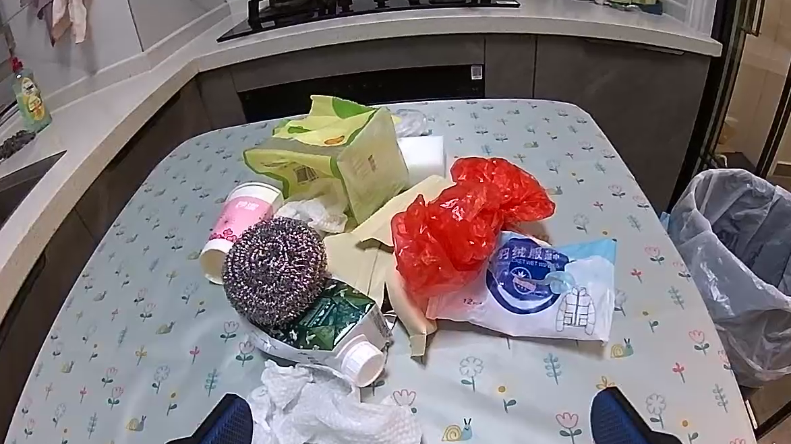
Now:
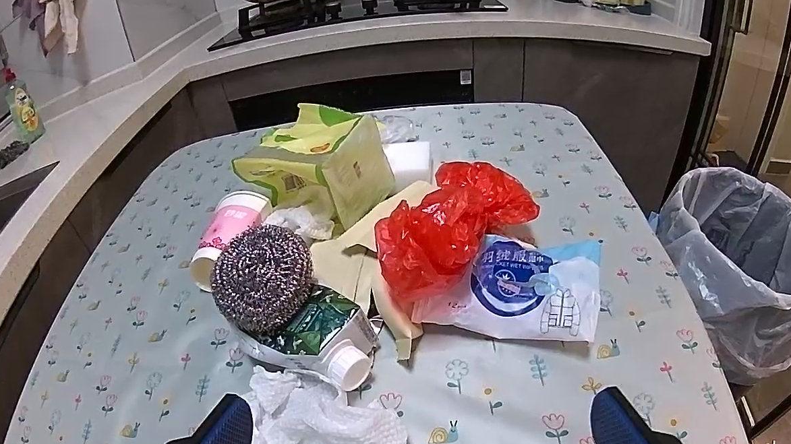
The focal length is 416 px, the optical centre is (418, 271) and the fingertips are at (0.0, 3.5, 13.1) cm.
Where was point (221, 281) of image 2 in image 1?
[233, 273]
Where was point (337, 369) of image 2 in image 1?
[351, 365]
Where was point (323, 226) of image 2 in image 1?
[336, 219]
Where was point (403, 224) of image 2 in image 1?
[421, 218]
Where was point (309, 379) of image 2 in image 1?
[321, 374]
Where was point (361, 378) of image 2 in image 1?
[375, 374]
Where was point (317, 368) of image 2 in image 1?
[330, 363]
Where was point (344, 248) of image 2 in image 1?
[358, 242]
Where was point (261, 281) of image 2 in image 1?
[274, 274]
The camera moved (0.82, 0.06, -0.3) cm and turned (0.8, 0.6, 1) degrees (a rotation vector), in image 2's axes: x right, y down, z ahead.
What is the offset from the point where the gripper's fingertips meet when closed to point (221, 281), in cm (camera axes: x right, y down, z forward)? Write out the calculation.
Match in image 1: (233, 273)
Lens distortion: too large to triangulate
Estimated depth ≈ 27.6 cm
Right of the camera ≈ -14.2 cm
Down from the camera ≈ 0.7 cm
Offset = (right, down, depth) - fingertips = (-14.2, 0.7, 27.6) - (0.0, 3.5, 13.1) = (-14.2, -2.8, 14.5) cm
Between the fingers? no
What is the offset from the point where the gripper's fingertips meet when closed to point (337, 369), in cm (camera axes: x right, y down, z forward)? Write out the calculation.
Match in image 1: (351, 365)
Lens distortion: too large to triangulate
Estimated depth ≈ 25.8 cm
Right of the camera ≈ -5.2 cm
Down from the camera ≈ 6.3 cm
Offset = (right, down, depth) - fingertips = (-5.2, 6.3, 25.8) - (0.0, 3.5, 13.1) = (-5.2, 2.8, 12.7) cm
Between the fingers? no
